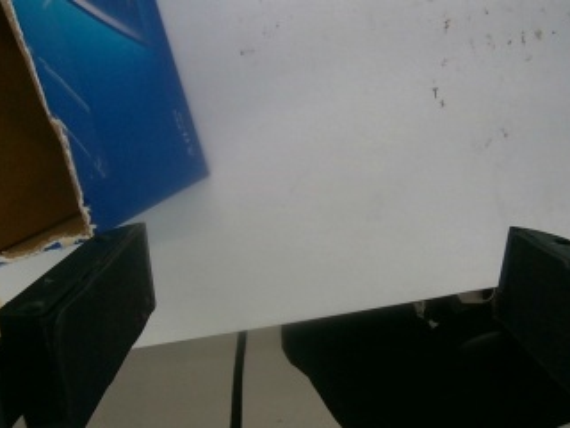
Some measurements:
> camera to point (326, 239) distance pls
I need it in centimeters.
32 centimeters
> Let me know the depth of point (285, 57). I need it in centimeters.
28 centimeters
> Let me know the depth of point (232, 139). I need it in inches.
12 inches
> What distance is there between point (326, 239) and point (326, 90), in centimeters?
12 centimeters
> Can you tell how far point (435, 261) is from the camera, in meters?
0.32 meters
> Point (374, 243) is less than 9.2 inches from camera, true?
nope
